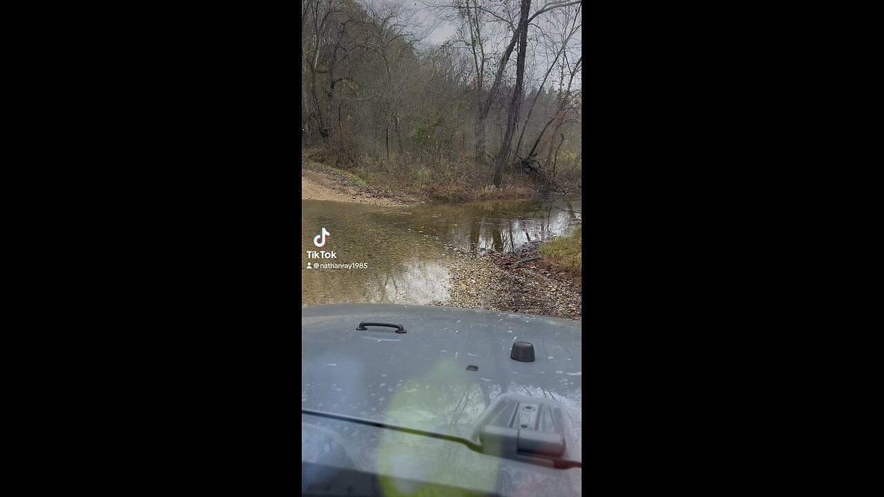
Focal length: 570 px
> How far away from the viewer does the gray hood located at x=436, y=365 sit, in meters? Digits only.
1.39
